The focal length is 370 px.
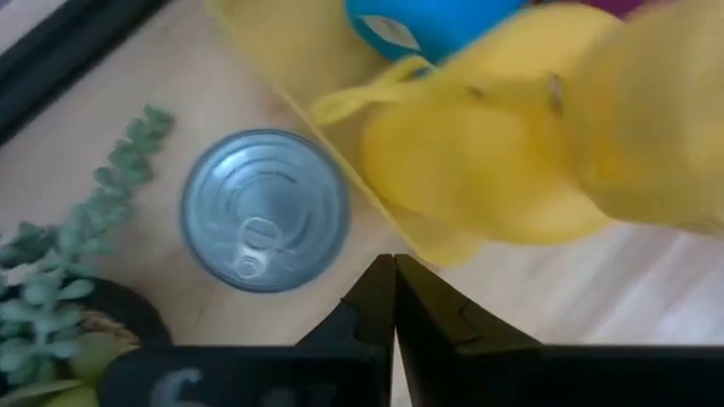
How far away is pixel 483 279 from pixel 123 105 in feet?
0.802

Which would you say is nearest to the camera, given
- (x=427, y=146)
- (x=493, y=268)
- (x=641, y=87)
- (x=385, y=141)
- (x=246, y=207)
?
(x=641, y=87)

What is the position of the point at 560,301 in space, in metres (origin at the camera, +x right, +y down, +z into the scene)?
(0.146, 0.070, 0.271)

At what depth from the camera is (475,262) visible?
25.2 cm

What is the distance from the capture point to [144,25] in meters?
0.194

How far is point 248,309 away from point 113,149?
0.115m

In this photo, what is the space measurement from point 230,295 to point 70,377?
8.6 cm

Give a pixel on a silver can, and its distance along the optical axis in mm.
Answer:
[266,209], 189 mm

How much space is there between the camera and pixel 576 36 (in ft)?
0.302

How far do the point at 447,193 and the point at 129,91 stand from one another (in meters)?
0.180

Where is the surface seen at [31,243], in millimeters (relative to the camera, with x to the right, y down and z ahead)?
(-142, 16, 155)

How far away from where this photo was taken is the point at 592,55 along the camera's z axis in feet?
0.243

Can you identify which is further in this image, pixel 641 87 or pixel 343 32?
pixel 343 32

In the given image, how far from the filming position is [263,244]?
0.191 metres

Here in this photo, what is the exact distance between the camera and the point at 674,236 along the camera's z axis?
0.950 ft

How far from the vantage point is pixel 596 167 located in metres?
0.073

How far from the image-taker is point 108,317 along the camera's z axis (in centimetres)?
15.2

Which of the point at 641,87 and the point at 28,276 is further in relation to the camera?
the point at 28,276
